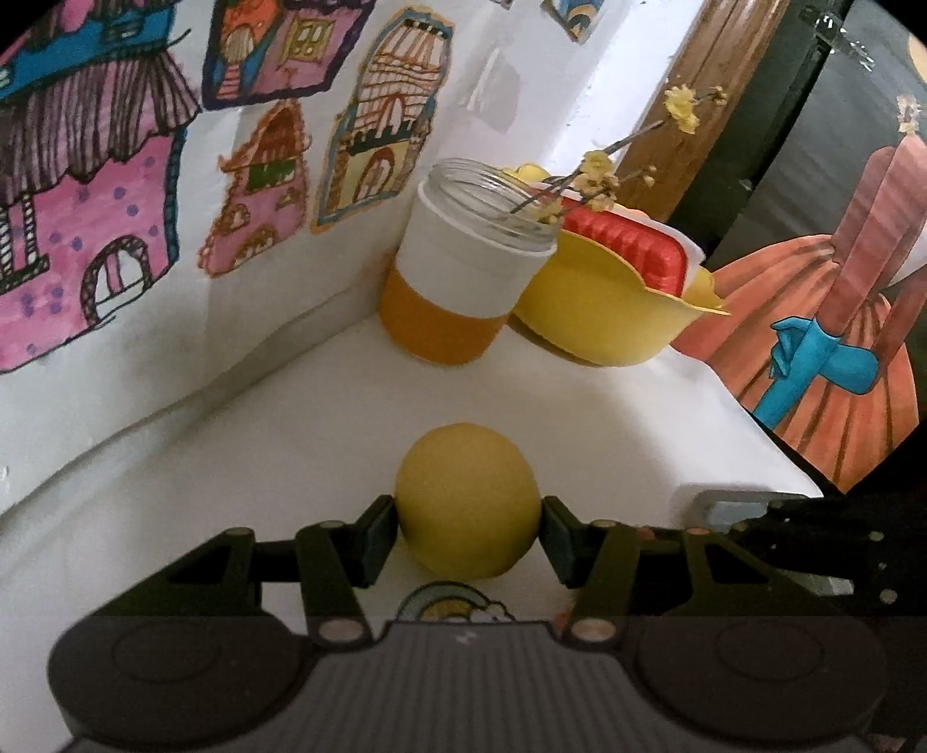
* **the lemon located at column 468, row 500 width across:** 47 millimetres.
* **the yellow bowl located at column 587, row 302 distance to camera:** 267 millimetres.
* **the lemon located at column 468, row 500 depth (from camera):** 129 millimetres.
